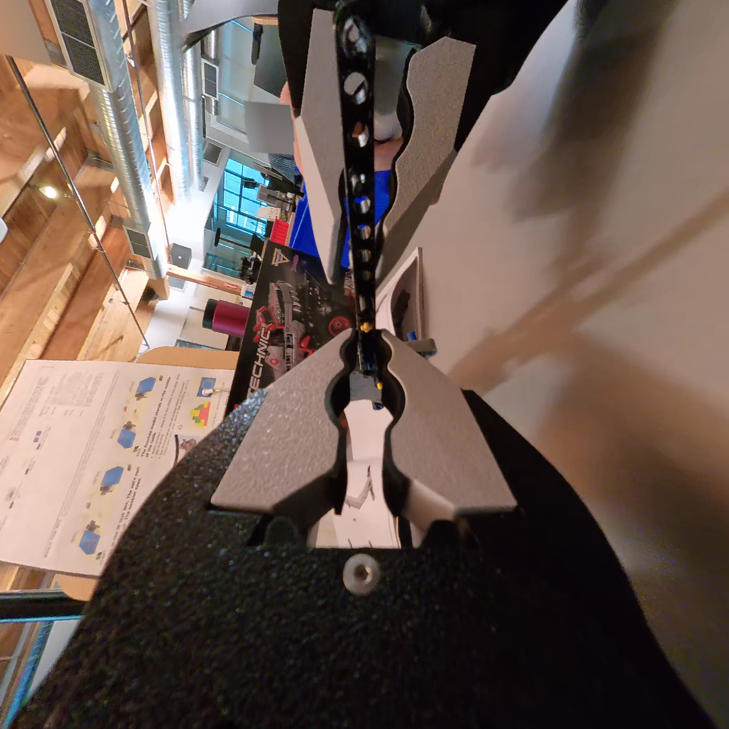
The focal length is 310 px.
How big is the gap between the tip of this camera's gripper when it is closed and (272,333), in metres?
0.246

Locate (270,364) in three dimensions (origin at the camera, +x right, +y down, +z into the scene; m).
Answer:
(-0.110, 0.000, 0.359)

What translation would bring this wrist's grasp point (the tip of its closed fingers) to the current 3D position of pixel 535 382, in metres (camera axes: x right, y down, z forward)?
(0.085, 0.024, 0.000)

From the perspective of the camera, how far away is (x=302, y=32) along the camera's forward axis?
119 millimetres

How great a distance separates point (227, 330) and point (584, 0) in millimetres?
559

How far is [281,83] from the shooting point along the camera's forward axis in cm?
433.7

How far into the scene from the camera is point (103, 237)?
4.812m

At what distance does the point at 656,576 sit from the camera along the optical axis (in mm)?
98

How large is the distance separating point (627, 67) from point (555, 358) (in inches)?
5.61

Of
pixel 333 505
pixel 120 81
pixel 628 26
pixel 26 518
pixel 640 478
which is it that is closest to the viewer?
pixel 333 505

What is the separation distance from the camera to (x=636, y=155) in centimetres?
13.3

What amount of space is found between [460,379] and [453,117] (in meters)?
0.139

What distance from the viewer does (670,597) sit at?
0.094m

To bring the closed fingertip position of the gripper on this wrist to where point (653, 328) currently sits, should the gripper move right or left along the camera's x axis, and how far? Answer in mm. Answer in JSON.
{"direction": "right", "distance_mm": 107}

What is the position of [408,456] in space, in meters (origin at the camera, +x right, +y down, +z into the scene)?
(0.011, 0.023, 0.075)

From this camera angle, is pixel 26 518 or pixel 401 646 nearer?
pixel 401 646

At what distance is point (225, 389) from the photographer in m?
0.459

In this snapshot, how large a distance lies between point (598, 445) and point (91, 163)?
6344 millimetres

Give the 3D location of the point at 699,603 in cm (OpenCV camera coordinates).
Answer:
(9.7, 6.9, 8.8)

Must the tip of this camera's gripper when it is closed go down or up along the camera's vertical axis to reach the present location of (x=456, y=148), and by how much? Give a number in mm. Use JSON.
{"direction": "up", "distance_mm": 74}

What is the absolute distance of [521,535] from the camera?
0.195 feet

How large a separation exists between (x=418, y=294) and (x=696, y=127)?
179 mm

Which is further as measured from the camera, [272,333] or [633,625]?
[272,333]

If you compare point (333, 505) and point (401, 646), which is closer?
point (401, 646)

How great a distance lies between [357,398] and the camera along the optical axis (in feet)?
0.472

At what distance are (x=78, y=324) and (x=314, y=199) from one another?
247.90 inches

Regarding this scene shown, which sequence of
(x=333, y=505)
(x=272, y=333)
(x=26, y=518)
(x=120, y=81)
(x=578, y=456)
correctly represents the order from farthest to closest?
(x=120, y=81) → (x=26, y=518) → (x=272, y=333) → (x=578, y=456) → (x=333, y=505)
